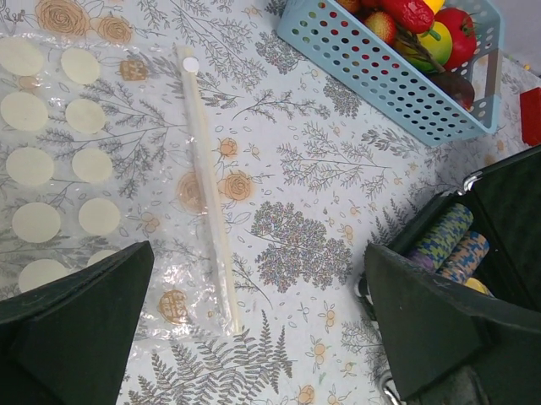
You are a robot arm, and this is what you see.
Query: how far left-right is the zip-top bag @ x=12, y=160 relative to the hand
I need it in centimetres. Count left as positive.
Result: +17.9
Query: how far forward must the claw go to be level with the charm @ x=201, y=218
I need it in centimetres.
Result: Not found
